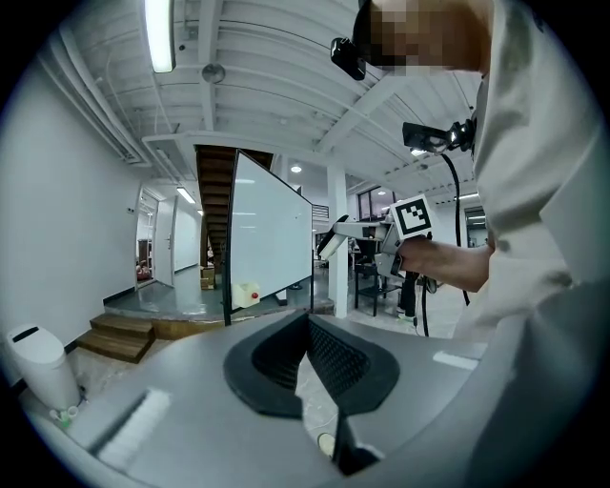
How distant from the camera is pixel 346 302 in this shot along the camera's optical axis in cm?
225.5

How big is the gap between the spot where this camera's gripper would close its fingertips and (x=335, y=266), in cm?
223.7

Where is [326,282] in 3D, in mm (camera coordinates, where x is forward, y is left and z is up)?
(3446, -549, -1022)

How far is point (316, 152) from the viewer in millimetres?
2107

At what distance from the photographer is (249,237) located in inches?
31.79

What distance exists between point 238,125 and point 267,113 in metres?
0.476

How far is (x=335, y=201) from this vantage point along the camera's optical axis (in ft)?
7.552

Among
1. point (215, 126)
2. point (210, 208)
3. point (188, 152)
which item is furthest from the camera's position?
point (210, 208)

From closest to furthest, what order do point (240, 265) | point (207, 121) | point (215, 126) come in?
point (240, 265)
point (207, 121)
point (215, 126)

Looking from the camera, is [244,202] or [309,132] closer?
[244,202]

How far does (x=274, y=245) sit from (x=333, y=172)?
76.53 inches

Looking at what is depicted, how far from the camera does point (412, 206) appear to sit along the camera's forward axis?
210 mm

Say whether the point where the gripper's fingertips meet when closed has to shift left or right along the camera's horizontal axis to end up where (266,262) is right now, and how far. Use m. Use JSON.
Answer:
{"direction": "left", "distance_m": 0.263}

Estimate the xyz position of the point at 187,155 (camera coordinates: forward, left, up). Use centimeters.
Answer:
(180.5, 196.1, 143.8)

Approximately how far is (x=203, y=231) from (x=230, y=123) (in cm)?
255.1

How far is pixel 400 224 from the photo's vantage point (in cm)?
22.2

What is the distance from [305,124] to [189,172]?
2.526 m

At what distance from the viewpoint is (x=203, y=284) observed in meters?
2.683

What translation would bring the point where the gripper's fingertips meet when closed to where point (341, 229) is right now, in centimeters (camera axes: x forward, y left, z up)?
(18.1, -7.0, 7.8)

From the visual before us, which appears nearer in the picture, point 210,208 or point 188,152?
point 188,152

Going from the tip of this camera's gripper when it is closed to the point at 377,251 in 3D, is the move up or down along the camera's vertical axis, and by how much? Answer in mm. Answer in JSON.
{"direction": "up", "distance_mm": 33}

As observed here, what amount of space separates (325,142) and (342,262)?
1945 millimetres

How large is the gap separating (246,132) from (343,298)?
300.3 cm

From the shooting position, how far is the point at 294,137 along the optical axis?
6.554 feet

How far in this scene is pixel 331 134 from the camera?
6.068ft

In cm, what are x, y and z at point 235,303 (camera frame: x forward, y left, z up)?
(66.3, 34.9, -32.0)
